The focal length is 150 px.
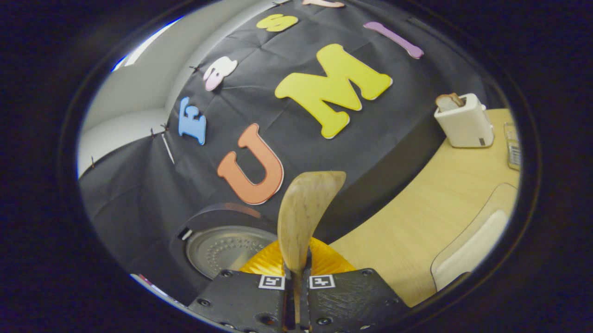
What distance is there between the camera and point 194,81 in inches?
23.44

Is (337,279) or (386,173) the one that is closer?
(337,279)

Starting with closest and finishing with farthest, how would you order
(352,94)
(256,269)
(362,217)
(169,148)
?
(256,269), (352,94), (362,217), (169,148)

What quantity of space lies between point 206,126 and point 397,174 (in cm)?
90.1

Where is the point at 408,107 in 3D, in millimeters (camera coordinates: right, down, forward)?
(404, -290, 361)

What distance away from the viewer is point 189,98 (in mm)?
641

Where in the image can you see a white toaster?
(463, 122)

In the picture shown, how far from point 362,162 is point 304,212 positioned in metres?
0.47

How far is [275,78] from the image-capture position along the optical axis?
475mm

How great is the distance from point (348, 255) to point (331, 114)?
55.4 centimetres

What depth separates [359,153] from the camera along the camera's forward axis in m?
0.48

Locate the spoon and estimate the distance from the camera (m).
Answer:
(305, 208), 0.087 m

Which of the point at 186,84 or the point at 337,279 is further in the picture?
the point at 186,84

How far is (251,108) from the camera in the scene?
0.56m

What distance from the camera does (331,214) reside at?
0.59m

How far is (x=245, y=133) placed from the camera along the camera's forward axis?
1.964 ft

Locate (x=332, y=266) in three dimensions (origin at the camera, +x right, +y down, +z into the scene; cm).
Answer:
(2.7, 6.5, 8.5)

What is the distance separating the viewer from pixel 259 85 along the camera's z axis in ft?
1.66

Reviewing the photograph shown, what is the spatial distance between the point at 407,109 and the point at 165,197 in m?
1.29

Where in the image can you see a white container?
(472, 245)
